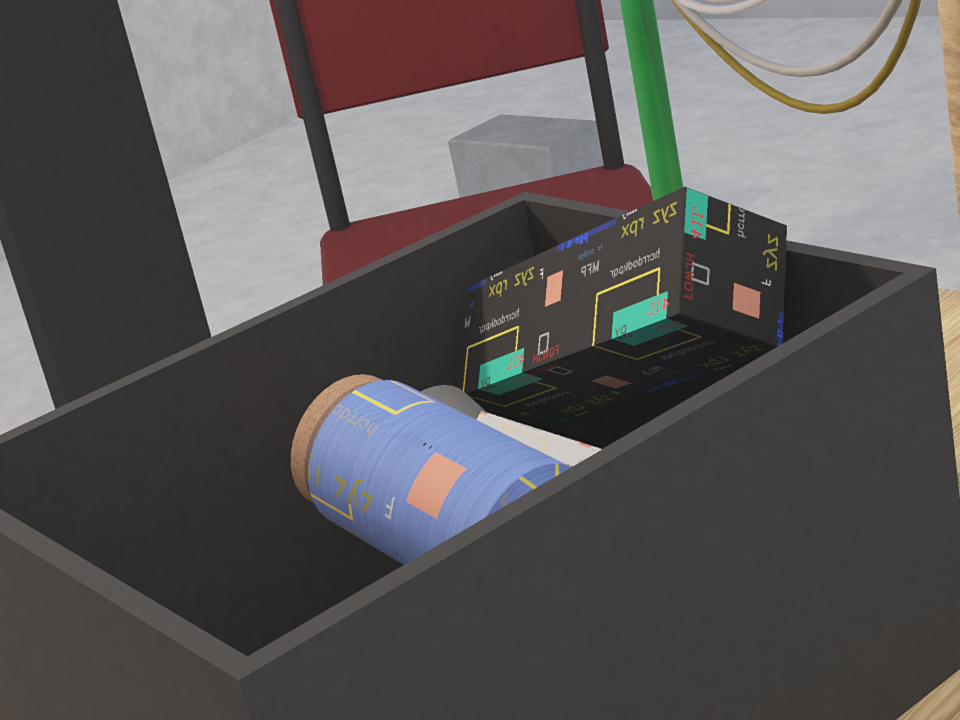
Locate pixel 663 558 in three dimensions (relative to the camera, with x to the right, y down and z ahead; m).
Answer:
(0.078, 0.085, 0.762)

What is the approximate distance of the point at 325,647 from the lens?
2.147 feet

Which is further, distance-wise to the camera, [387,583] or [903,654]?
[903,654]

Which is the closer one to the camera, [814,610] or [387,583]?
[387,583]

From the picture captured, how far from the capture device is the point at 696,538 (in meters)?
0.773

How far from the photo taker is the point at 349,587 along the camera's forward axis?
1.029 m

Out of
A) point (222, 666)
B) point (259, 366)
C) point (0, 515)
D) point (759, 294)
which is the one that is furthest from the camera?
point (259, 366)

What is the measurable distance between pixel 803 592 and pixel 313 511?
30.1 cm

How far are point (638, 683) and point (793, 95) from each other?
11.505ft

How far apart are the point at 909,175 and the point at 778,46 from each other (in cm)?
113.5

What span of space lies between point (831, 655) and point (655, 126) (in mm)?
522

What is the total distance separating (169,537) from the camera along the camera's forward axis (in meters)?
0.946

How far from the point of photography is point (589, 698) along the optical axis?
29.50 inches

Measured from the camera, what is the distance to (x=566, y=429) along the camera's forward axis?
111.5cm

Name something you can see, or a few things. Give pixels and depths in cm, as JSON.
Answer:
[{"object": "jar", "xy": [406, 465], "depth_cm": 81.6}]

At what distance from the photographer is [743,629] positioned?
2.641 feet

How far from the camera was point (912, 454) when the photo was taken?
2.823 ft

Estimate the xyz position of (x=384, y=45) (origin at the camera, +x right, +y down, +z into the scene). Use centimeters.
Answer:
(-12.4, -40.9, 232.2)
